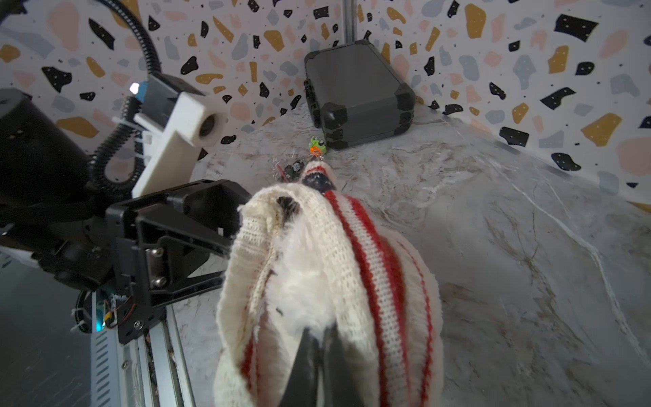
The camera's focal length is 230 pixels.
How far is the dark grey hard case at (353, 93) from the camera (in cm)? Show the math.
Real size ≈ 23.4 cm
Endpoints: (308, 105), (403, 81)
Size in pixels = √((403 - 308)² + (105 - 81)²) = 98 px
Depth = focal length × real size / size in pixels = 230 × 23.4 / 98 = 54.9 cm
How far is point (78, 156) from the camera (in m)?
0.18
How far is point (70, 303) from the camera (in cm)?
42.0
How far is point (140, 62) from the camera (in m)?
0.51
